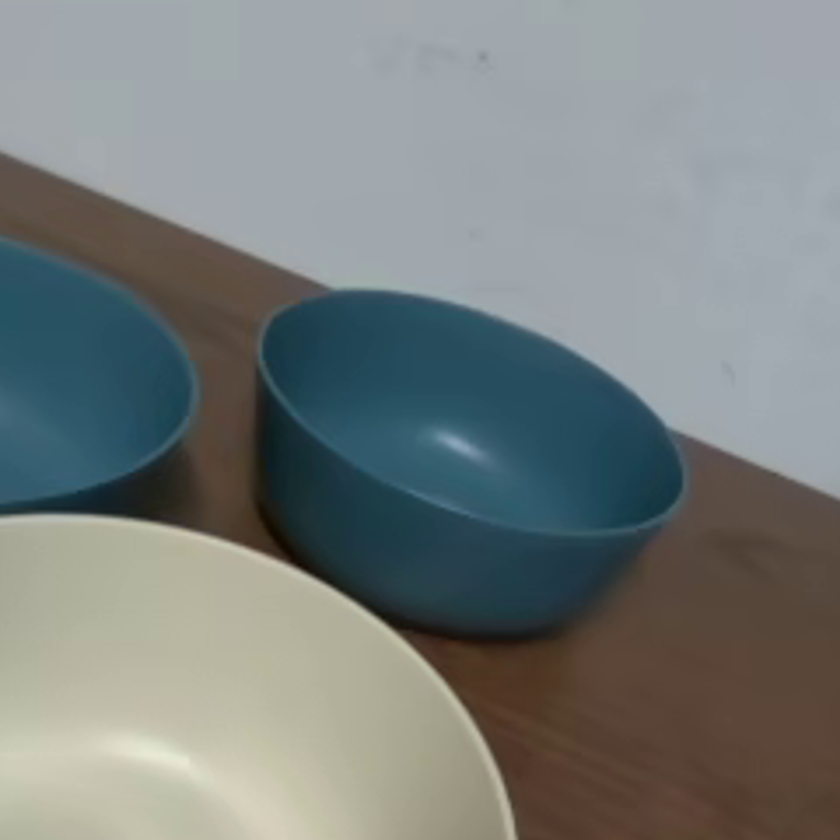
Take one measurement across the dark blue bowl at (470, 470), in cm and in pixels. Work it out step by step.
Actual span ≈ 13.1 cm
Opposite edges: (264, 400), (640, 542)
Apparent span = √((640 − 264)² + (542 − 400)²) = 402 px
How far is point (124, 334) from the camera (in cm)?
39.3
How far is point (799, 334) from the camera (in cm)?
57.1
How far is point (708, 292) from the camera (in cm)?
57.4
